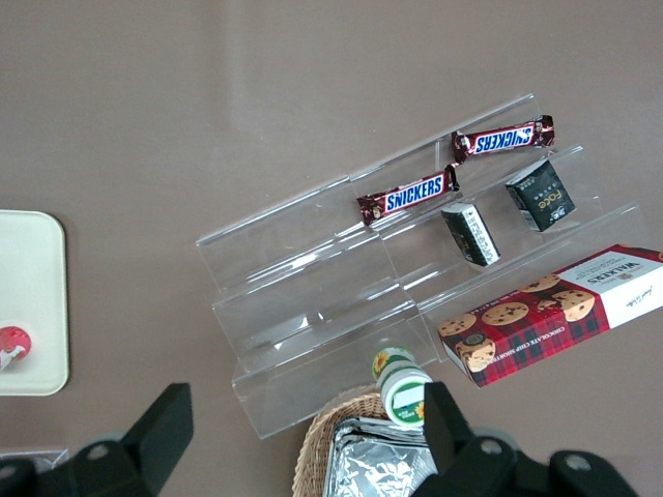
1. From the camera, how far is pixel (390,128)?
Approx. 0.561m
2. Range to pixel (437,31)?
Approx. 0.551m
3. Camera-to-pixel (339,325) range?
Approx. 0.564m
